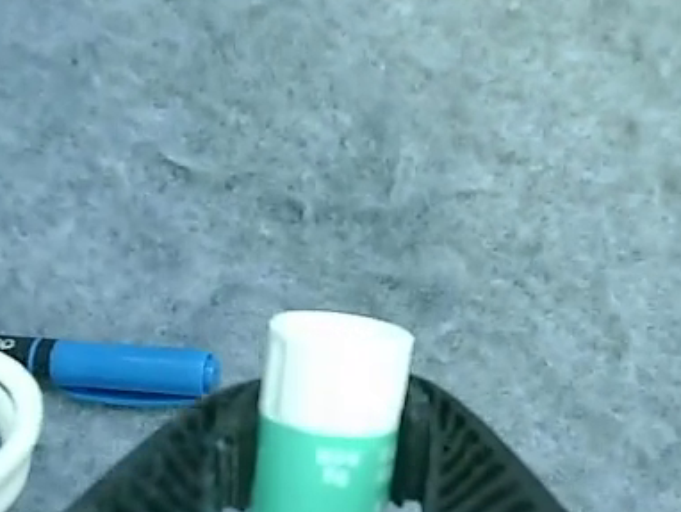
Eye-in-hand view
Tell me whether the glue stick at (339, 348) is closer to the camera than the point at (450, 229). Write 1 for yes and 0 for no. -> 1
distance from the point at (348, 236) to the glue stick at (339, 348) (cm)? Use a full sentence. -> Going straight from the point at (348, 236) to the glue stick at (339, 348) covers 10.8 cm.
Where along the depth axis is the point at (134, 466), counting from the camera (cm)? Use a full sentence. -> From where the picture was taken, the point at (134, 466) is about 10.5 cm away.
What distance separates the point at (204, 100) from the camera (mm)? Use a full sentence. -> The point at (204, 100) sits 224 mm from the camera.
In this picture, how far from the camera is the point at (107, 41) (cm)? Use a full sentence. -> Seen from the camera, the point at (107, 41) lies at a depth of 22.7 cm.
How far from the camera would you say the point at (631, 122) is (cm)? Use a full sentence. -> Looking through the camera, the point at (631, 122) is about 21.5 cm away.
